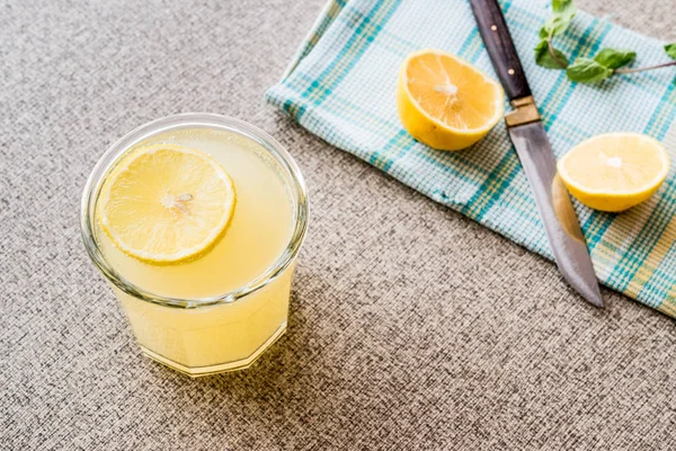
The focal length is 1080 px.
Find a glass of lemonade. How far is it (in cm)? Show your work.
Position in the image: (198, 237)
Endpoints: (178, 115), (219, 370)
Apparent size = sqrt((219 - 178)^2 + (370 - 115)^2) = 258 px
Actual size ≈ 10.4 cm
Distance from the camera = focal length * actual size / apparent size = 1080 * 10.4 / 258 = 43.5 cm
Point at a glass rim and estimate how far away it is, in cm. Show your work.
Position in the image: (188, 124)
Endpoints: (80, 210), (305, 199)
Apparent size = sqrt((305 - 80)^2 + (210 - 199)^2) = 225 px
Actual size ≈ 9.3 cm
Distance from the camera = focal length * actual size / apparent size = 1080 * 9.3 / 225 = 44.6 cm
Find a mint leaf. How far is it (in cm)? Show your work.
Position in the image: (587, 71)
Endpoints: (566, 70), (612, 72)
Apparent size = sqrt((612 - 566)^2 + (72 - 70)^2) = 46 px
Actual size ≈ 2.4 cm
Distance from the camera = focal length * actual size / apparent size = 1080 * 2.4 / 46 = 56.3 cm
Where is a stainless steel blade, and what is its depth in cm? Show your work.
Position in the image: (556, 209)
Endpoints: (524, 125), (596, 306)
Apparent size = sqrt((596 - 524)^2 + (306 - 125)^2) = 195 px
Actual size ≈ 9.3 cm
Distance from the camera = focal length * actual size / apparent size = 1080 * 9.3 / 195 = 51.5 cm
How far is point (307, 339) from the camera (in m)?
0.50
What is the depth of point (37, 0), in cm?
55.7
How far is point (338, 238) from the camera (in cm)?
51.6
